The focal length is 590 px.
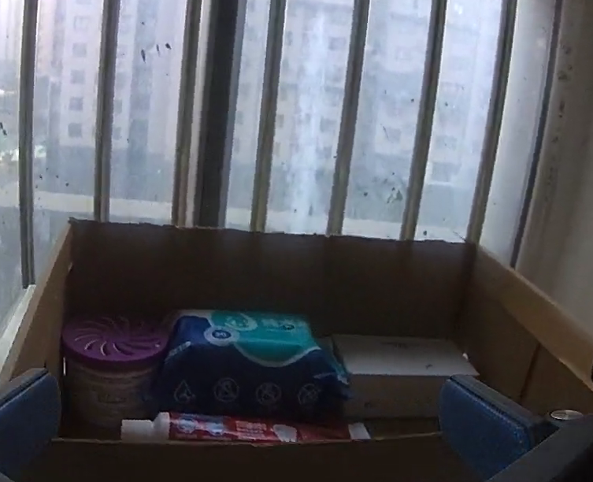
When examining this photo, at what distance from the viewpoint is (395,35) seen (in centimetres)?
89.0

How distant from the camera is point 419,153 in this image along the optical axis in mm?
940

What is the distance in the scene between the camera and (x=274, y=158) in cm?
93.5

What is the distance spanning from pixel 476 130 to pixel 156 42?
53.5 centimetres

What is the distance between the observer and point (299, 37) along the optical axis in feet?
2.881

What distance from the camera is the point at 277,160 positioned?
0.940m

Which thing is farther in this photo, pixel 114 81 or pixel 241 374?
pixel 114 81

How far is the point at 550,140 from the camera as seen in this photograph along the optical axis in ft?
3.361

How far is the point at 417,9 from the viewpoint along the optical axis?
0.881 meters

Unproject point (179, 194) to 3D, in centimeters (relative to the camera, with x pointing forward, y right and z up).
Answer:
(88.6, -17.5, 7.0)

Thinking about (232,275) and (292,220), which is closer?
(232,275)

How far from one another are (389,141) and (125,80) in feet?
1.379

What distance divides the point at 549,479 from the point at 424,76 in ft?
2.917

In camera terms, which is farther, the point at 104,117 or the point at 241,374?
the point at 104,117

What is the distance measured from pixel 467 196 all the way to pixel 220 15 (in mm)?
507

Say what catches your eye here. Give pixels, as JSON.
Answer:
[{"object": "open cardboard box", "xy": [508, 312]}, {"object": "metal window railing", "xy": [188, 51]}, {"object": "white flat box", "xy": [405, 363]}, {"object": "purple vented lid", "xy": [111, 350]}]

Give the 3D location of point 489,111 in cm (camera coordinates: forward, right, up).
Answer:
(94.9, 32.2, 21.5)

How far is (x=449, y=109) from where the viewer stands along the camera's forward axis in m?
0.946
